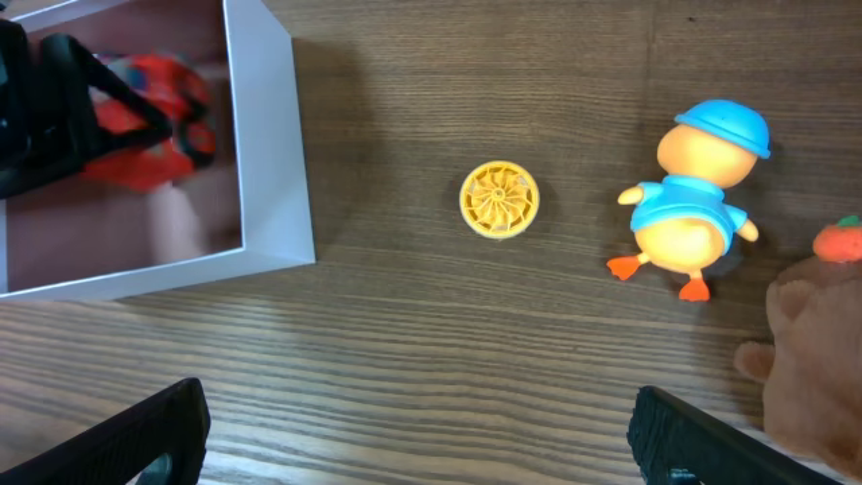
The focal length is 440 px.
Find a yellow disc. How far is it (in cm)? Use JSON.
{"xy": [501, 200], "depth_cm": 28.5}
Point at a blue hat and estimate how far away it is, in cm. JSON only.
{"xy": [727, 123], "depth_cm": 24.2}
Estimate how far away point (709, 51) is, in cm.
29.6
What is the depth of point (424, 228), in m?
0.32
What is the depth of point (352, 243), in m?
0.33
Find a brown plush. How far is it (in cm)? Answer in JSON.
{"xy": [815, 364], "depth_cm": 22.0}
